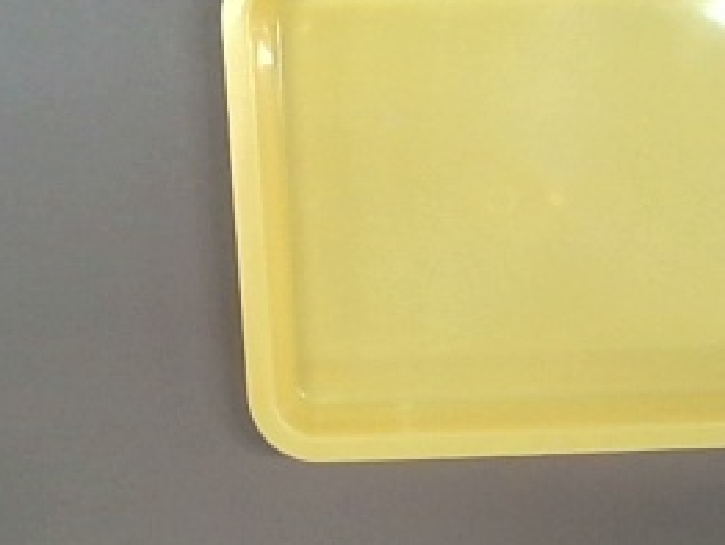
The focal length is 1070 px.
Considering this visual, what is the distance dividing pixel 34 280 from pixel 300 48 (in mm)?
189

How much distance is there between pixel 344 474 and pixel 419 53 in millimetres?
230

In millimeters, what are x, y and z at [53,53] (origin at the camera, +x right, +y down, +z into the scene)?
(-159, -112, 563)

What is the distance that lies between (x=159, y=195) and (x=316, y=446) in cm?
15.7

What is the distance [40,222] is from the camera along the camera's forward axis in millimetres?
576

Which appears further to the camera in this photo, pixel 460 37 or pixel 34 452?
pixel 34 452

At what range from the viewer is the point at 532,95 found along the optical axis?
559 mm

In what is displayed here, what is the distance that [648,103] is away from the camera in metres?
0.558

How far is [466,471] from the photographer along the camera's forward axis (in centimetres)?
58.9

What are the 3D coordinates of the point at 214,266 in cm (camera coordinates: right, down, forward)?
(-7.9, -0.2, 57.6)

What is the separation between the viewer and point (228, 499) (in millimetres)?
595

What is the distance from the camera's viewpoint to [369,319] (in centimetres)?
57.9

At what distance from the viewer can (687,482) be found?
58.6cm

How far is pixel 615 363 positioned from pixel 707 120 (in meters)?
0.137

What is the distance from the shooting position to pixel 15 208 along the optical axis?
0.576 metres

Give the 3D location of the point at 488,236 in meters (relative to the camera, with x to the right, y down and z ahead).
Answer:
(0.067, -0.018, 0.570)

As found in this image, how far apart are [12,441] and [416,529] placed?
9.10 inches

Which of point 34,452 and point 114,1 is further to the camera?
point 34,452

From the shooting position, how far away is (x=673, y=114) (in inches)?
21.98

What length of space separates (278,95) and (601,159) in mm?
172
